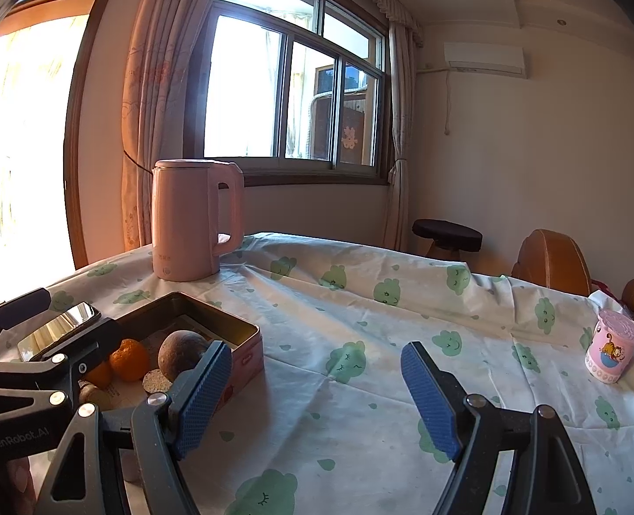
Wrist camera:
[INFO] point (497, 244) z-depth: 2.02m.
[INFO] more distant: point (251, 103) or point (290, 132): Point (290, 132).
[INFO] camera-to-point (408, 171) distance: 2.26m.
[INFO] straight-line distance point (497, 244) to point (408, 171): 1.04m.
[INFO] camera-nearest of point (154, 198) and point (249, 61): Point (154, 198).
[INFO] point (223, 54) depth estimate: 1.05m.
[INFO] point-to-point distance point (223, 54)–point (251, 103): 0.34m.
